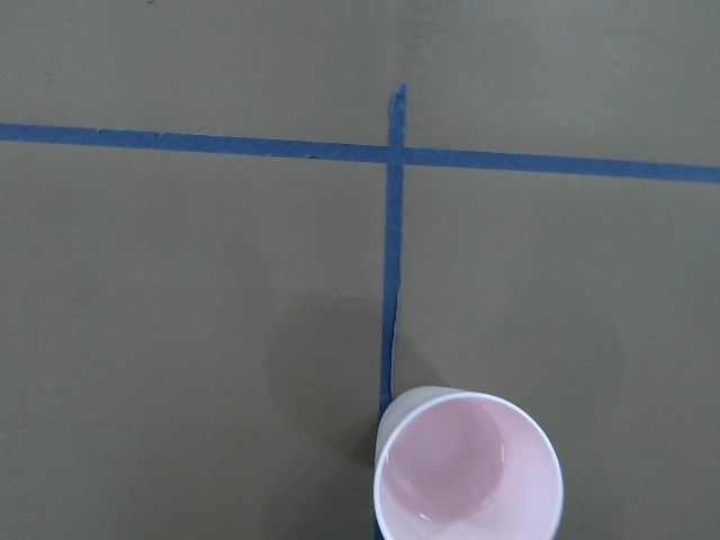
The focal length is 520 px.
What distance is the surface at <110, 179> from the camera at? (in millimeters) No need to be exact. Tell me briefly.
Along the camera's viewing axis, the surface at <110, 179> is 290mm out.
Tell me if the surface at <502, 516> is beyond 100mm from the camera. True or false?
True
How far is the surface at <81, 108> from me, looking through this camera? (in millimeters) No need to be exact. Tell me briefly.
The surface at <81, 108> lies at roughly 291mm from the camera.
